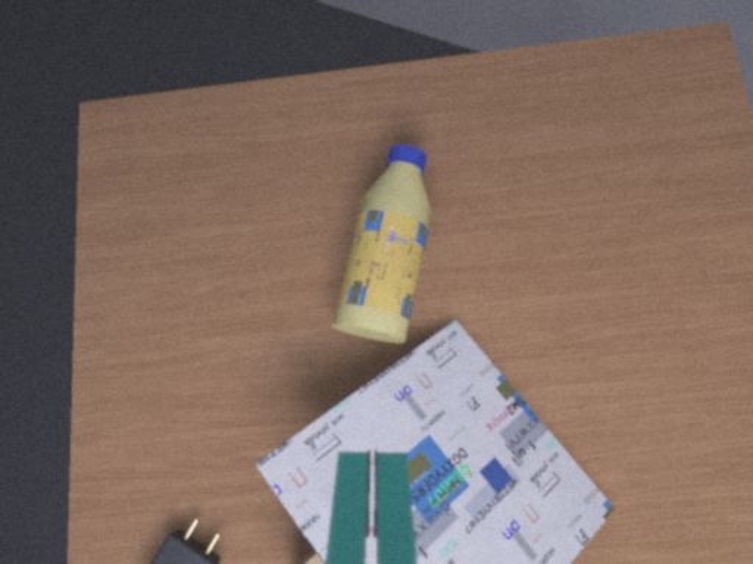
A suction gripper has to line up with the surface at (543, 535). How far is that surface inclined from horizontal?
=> 27 degrees.
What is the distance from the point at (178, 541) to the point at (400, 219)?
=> 277 mm.
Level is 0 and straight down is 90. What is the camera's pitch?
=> 76 degrees.
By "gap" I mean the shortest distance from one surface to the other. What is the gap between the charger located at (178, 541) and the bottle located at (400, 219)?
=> 169 mm.
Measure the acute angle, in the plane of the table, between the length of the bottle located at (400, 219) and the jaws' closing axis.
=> 79 degrees.
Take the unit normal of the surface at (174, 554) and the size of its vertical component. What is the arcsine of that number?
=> 90 degrees.
